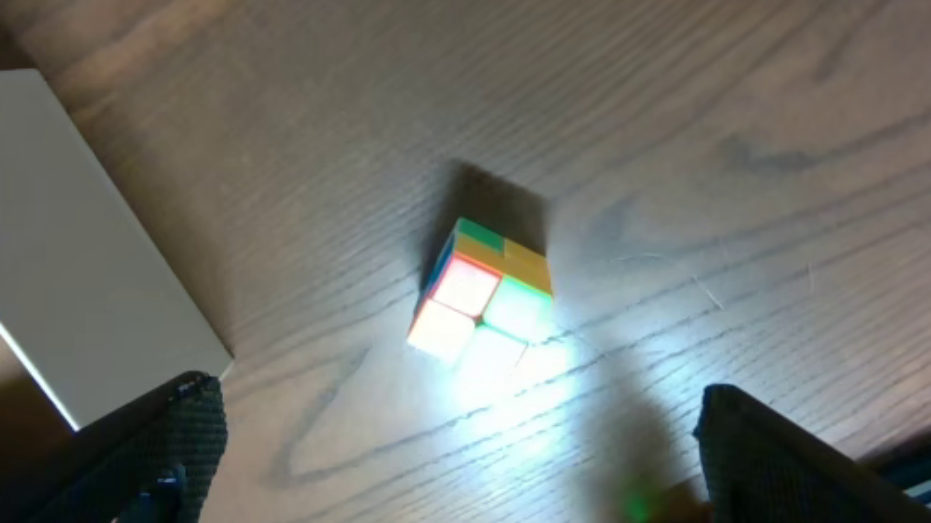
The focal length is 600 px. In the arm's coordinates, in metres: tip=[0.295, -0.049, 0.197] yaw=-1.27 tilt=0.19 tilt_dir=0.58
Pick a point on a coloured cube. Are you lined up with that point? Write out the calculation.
Coloured cube: at (488, 288)
Going straight down, the gripper lands at: (481, 172)
Error right in the image: about 0.005 m
Error up in the image: about -0.041 m
Image right, in the arm's axes = (cos(yaw), sin(yaw)) = (cos(-1.27), sin(-1.27)) = (0.296, -0.955)
Image up, in the arm's axes = (-sin(yaw), cos(yaw)) = (0.955, 0.296)
Move = error right * image right + error up * image up = 0.005 * (0.296, -0.955) + (-0.041) * (0.955, 0.296) = (-0.038, -0.017) m
New position = tip + move = (0.295, -0.049) + (-0.038, -0.017) = (0.257, -0.066) m
Length of the move = sqrt((-0.038)^2 + (-0.017)^2) = 0.042 m
Lined up (within 0.02 m)? 0.042 >= 0.02, so no
